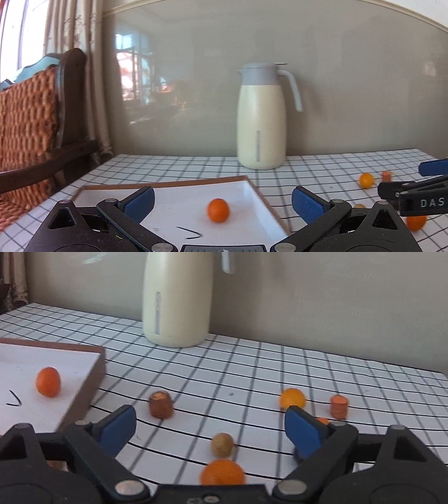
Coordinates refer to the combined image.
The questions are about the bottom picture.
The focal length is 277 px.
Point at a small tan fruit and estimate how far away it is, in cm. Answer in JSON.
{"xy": [222, 445], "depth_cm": 26.2}
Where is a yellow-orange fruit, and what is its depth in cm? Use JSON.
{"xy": [293, 399], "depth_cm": 34.2}
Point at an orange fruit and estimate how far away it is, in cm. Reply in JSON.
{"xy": [222, 473], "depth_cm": 21.2}
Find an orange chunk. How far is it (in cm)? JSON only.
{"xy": [339, 406], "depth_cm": 33.8}
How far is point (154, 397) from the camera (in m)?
0.319
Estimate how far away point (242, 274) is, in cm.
57.2
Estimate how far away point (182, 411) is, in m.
0.342
